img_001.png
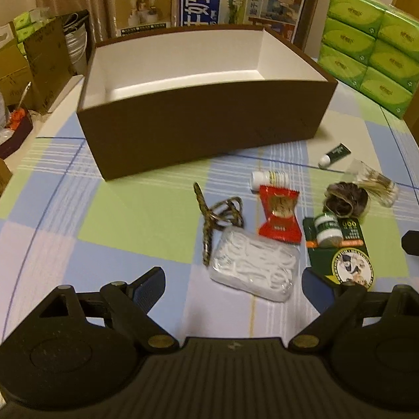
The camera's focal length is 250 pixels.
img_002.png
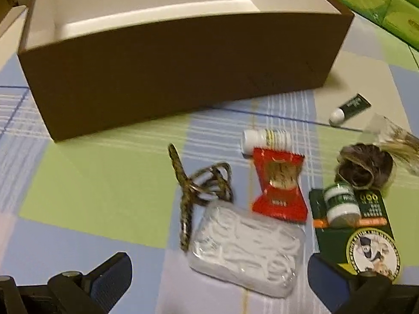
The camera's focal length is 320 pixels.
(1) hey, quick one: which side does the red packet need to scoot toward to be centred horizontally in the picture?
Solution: left
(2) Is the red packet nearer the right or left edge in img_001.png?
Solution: right
